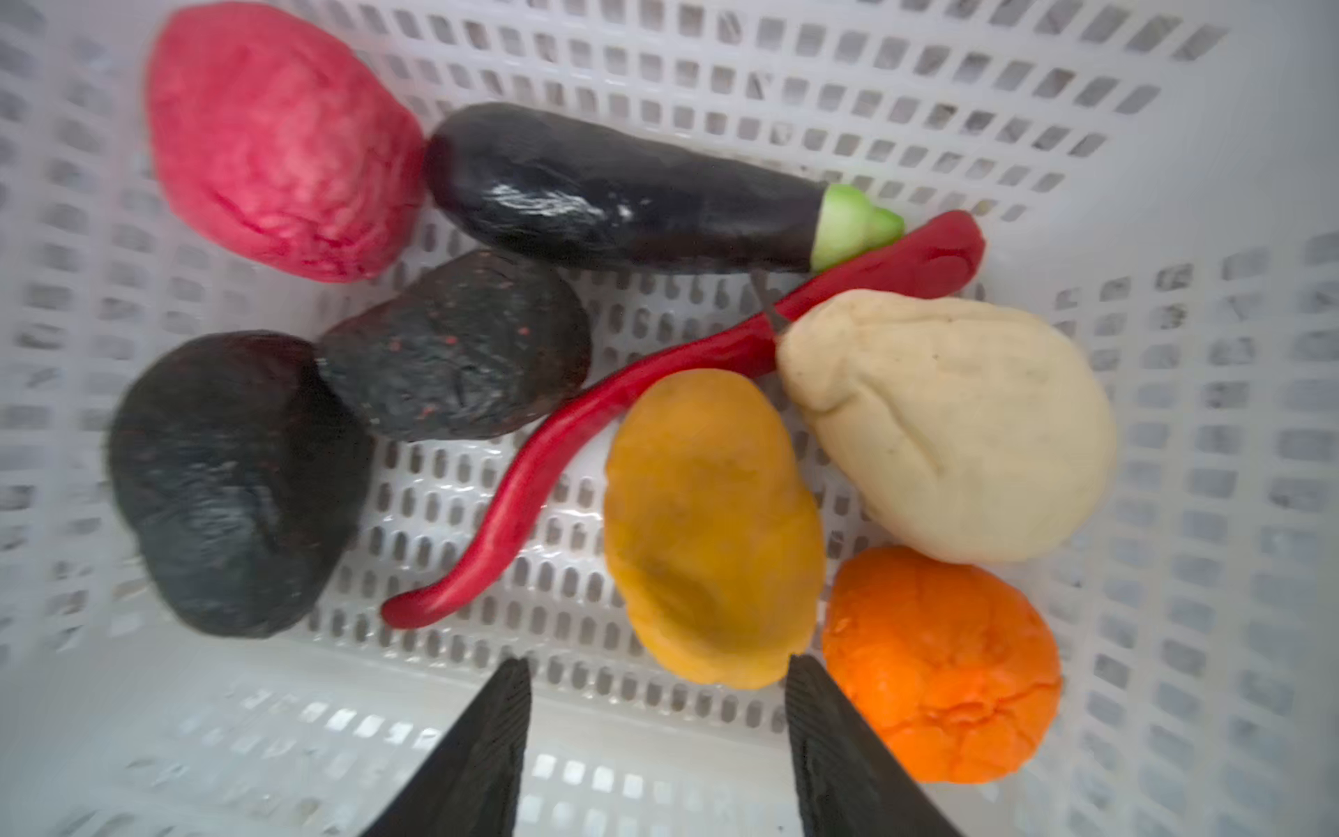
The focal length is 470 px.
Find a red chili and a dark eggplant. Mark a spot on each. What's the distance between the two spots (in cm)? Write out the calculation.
Red chili: pixel (927, 266), depth ~ 15.5 cm
Dark eggplant: pixel (569, 193), depth ~ 14.0 cm
Difference in the image plane ~ 11.6 cm
Depth difference = 15.5 - 14.0 = 1.5 cm
Total distance = sqrt(difference in the image plane**2 + depth difference**2) = sqrt(11.6**2 + 1.5**2) = 11.7 cm
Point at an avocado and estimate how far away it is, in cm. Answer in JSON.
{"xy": [239, 451], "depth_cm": 12.8}
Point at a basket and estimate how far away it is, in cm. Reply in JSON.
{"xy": [1127, 132], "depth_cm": 12.6}
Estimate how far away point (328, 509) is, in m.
0.14
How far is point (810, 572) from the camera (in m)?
0.12
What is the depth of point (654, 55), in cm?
13.7
